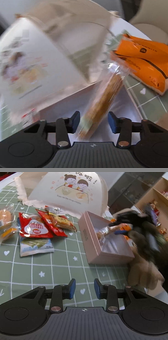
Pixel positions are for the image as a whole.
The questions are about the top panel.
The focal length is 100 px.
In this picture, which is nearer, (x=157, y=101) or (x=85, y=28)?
(x=157, y=101)

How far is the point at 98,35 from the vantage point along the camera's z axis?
0.35 m

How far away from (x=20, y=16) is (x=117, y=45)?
422 mm

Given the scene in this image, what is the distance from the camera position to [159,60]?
146mm

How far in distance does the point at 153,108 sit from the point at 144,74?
0.07 meters

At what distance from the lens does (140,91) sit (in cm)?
20.2

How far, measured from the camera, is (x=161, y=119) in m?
0.15

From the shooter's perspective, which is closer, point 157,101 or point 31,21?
point 157,101

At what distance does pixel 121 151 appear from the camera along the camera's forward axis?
0.152 feet

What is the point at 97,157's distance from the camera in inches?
1.69

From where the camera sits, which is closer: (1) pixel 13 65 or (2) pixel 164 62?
(2) pixel 164 62

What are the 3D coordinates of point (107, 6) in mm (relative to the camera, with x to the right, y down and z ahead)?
(374, -1395, 1410)

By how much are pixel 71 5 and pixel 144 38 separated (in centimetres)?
29.5

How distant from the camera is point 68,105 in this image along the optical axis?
21.5cm

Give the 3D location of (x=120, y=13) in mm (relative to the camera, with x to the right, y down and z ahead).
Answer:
(659, -1368, 1536)

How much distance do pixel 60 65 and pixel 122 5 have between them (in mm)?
1864

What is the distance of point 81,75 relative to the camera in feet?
0.81
